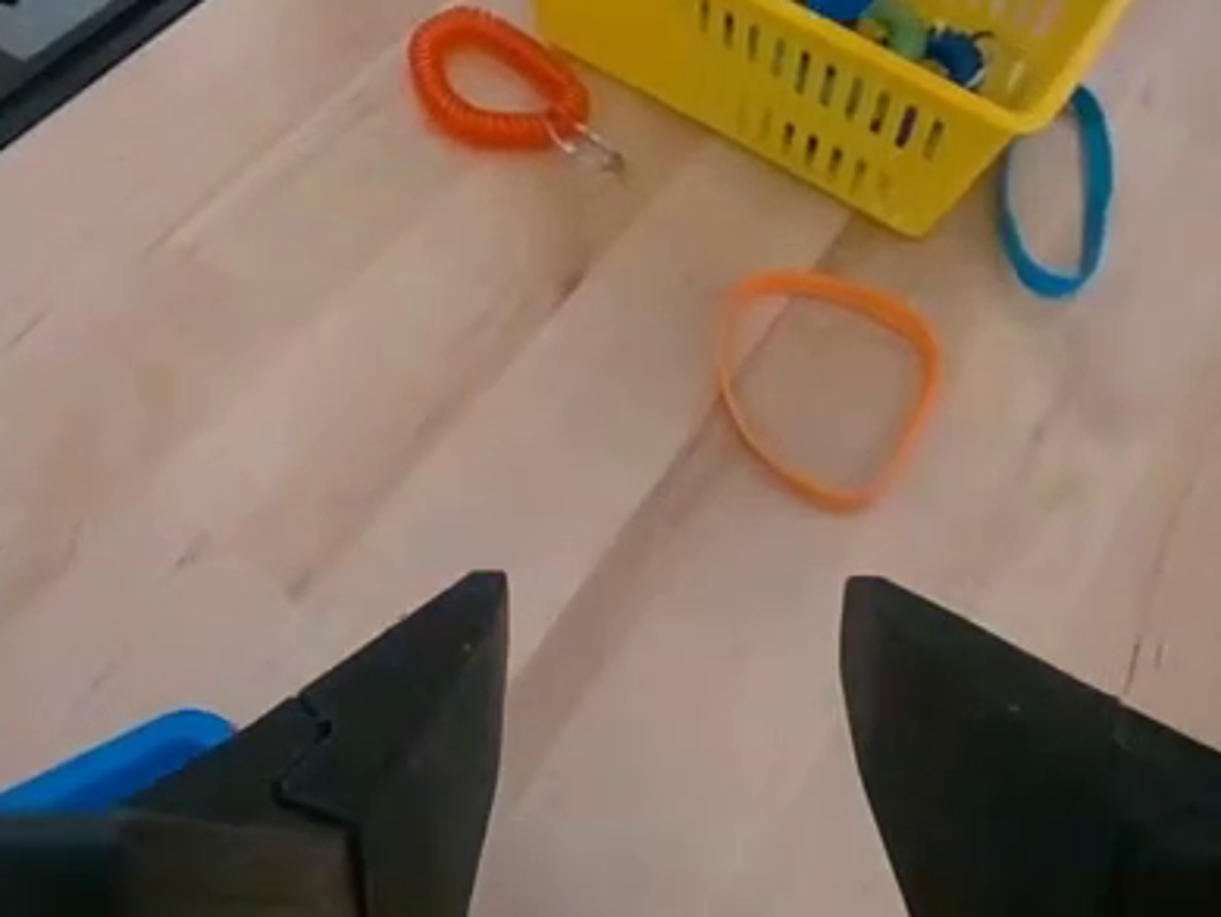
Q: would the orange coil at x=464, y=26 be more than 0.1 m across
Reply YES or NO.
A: NO
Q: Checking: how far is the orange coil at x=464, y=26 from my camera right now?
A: ~0.290 m
